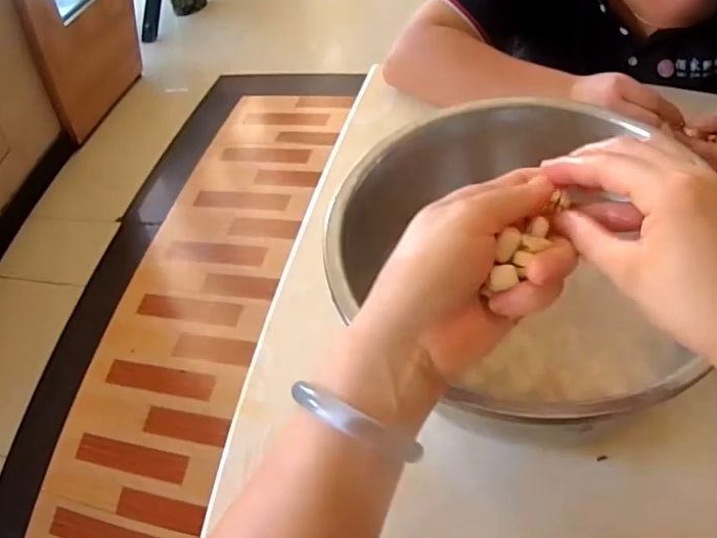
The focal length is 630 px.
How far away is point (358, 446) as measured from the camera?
279 mm

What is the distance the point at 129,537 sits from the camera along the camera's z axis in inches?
44.86

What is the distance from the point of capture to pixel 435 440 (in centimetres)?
43.3

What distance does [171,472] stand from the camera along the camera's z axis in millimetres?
1230

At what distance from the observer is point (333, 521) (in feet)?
0.906

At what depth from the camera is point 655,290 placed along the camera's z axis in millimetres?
250

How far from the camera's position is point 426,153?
41.3 cm

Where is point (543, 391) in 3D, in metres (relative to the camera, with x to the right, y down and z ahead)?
(0.125, 0.084, 0.410)

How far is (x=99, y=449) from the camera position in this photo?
1.280 m

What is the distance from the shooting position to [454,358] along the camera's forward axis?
29.2 centimetres
